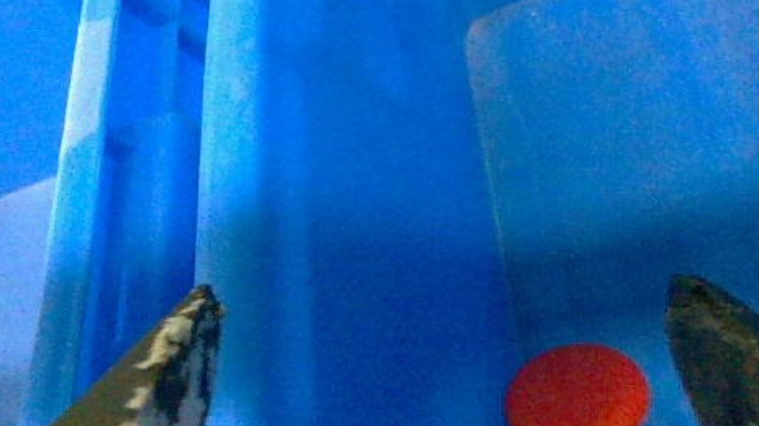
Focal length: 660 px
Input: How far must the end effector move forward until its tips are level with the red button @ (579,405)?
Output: 1.0 cm
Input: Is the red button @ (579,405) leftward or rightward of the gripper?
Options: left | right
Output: right
